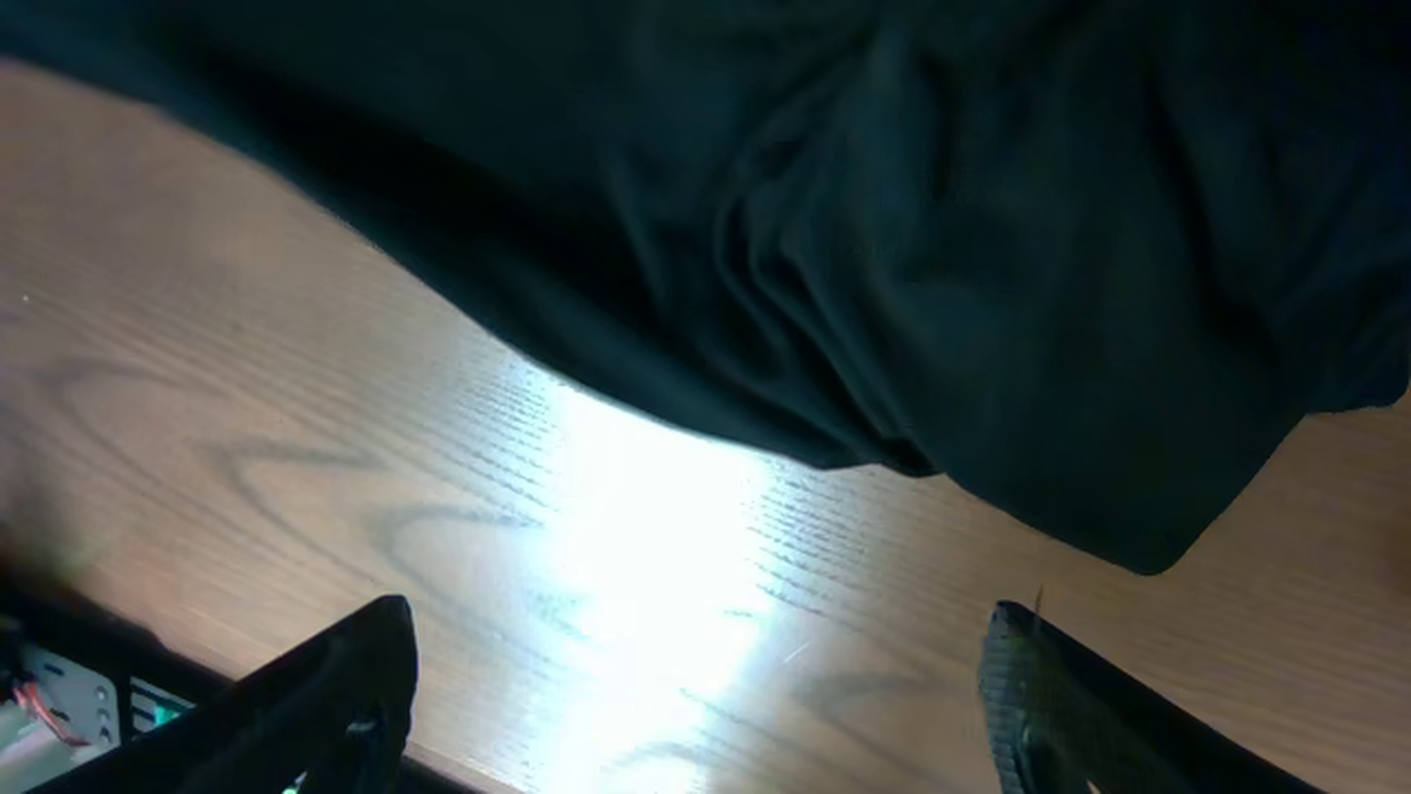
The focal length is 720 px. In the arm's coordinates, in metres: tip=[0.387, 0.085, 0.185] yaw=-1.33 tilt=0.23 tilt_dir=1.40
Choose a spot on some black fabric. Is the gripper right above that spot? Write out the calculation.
Black fabric: pixel (982, 241)
Where the gripper would land: (807, 325)
Offset right in the image ≈ 0.058 m
Offset up in the image ≈ 0.033 m
Image right, in the arm's axes = (cos(yaw), sin(yaw)) = (cos(-1.33), sin(-1.33)) = (0.238, -0.971)
Image up, in the arm's axes = (-sin(yaw), cos(yaw)) = (0.971, 0.238)
Move = offset right · image right + offset up · image up = 0.058 · (0.238, -0.971) + 0.033 · (0.971, 0.238) = (0.046, -0.048) m
New position = tip + move = (0.387, 0.085) + (0.046, -0.048) = (0.433, 0.037) m
Length of the move = √(0.046² + (-0.048)²) = 0.066 m
Lined up (within 0.02 m)? 0.066 ≥ 0.02, so no
